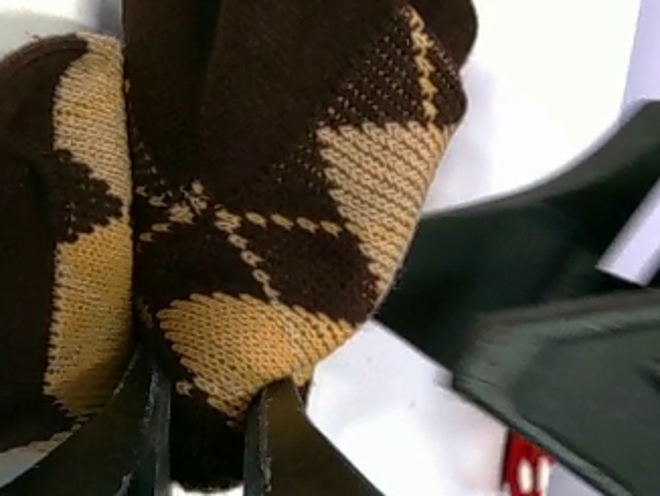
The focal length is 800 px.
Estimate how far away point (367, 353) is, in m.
0.281
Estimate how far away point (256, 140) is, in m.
0.122
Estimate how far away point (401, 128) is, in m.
0.123
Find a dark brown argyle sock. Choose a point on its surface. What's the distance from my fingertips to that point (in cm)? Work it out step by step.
Where the fingertips would meet: pixel (222, 364), depth ≈ 14.9 cm
Dark brown argyle sock: pixel (294, 53), depth ≈ 12.1 cm
Ahead = object depth - fingertip depth = 12.1 - 14.9 = -2.8 cm
Right of the fingertips ≈ 1.2 cm
Down from the fingertips ≈ -5.1 cm
Distance = √(ahead² + right² + down²) = √((-2.8)² + 1.2² + (-5.1)²) = 5.9 cm
